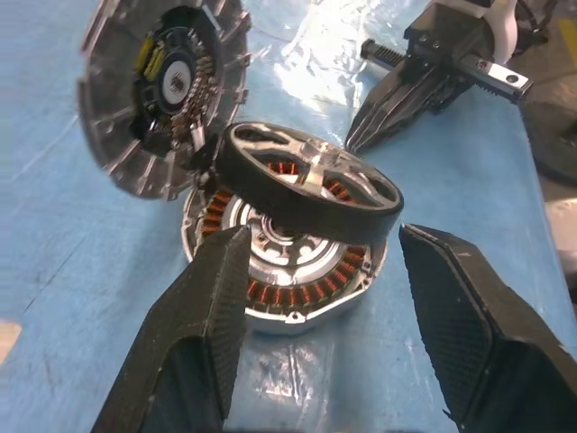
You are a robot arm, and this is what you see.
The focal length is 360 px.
the camera and the spot at pixel (355, 52) less than 50 cm apart? Reply YES or NO.
YES
How far is the spot at pixel (242, 33) beyond the spot at pixel (172, 307) as seen from the camera? (in centimeters) Round it.
8 cm
Of the two, the spot at pixel (347, 396) and the spot at pixel (162, 62), which one is farther back?
the spot at pixel (347, 396)
How far into the scene is the spot at pixel (135, 250), counting from the camera? (in centimeters) Round it.
18 cm
So how far away from us is the spot at pixel (94, 84) in this picture? (in centimeters) Round it.
10 cm
Distance between the spot at pixel (94, 84) and the spot at pixel (162, 62) please
(in centimeters) Round it.
3 cm
Between the spot at pixel (355, 52) and the spot at pixel (172, 307), what's the distance? (in centimeters) Round it.
28 cm
